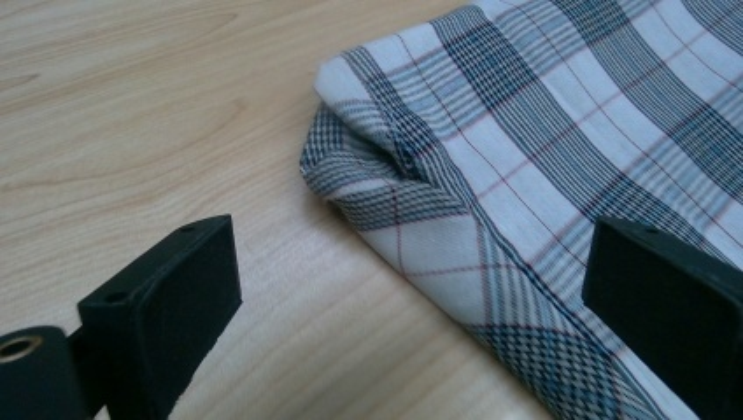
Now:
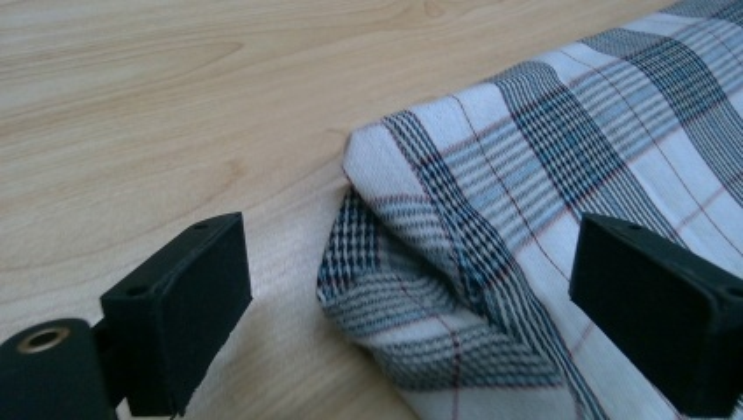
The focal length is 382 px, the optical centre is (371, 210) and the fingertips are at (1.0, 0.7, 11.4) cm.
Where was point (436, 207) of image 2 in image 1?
[378, 106]
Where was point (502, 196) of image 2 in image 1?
[435, 104]
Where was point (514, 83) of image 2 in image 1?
[445, 21]
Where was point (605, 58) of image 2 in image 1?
out of view
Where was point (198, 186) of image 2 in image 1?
[214, 118]
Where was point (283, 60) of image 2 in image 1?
[270, 24]
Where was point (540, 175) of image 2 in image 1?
[466, 88]
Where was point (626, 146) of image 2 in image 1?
[539, 63]
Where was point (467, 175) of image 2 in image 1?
[406, 89]
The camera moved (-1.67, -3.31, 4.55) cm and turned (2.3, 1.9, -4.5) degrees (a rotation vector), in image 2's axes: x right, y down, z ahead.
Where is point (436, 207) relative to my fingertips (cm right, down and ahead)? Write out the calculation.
Same point in image 1: (378, 106)
Lens distortion: small
Without the rotation = (378, 106) rotated by (-2.3, -1.9, 4.5) degrees = (373, 123)
Parallax in y = 123 - 207 = -84 px
Pixels from centre = 123 - 210 = -87 px
Depth = (focal length * move down - pixels from centre * move ahead) / parallax = (382 * (-3.31) - (-87) * 4.55) / (-84) = (-1264.42 - (-395.85)) / (-84) = -868.57 / (-84) = 10.3 cm
Right of the camera = (x - centre x) * depth / focal length = (436 - 371) * 10.3 / 382 = 1.8 cm
Down from the camera = (y - centre y) * depth / focal length = (207 - 210) * 10.3 / 382 = -0.1 cm
Offset = (right, down, depth) - fingertips = (1.8, -0.1, 10.3) - (1.0, 0.7, 11.4) = (0.8, -0.8, -1.1) cm
If I closed now, would that point be between the fingertips? maybe
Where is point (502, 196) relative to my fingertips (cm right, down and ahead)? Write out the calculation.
Same point in image 1: (435, 104)
Lens distortion: small
Without the rotation = (435, 104) rotated by (-2.3, -1.9, 4.5) degrees = (429, 126)
Parallax in x = 429 - 502 = -73 px
Pixels from centre = 429 - 371 = 58 px
Depth = (focal length * move right - pixels from centre * move ahead) / parallax = (382 * (-1.67) - 58 * 4.55) / (-73) = (-637.94 - 263.9) / (-73) = -901.84 / (-73) = 12.4 cm
Right of the camera = (x - centre x) * depth / focal length = (502 - 371) * 12.4 / 382 = 4.3 cm
Down from the camera = (y - centre y) * depth / focal length = (196 - 210) * 12.4 / 382 = -0.5 cm
Offset = (right, down, depth) - fingertips = (4.3, -0.5, 12.4) - (1.0, 0.7, 11.4) = (3.3, -1.2, 1.0) cm
If I closed now, would that point be between the fingertips? maybe
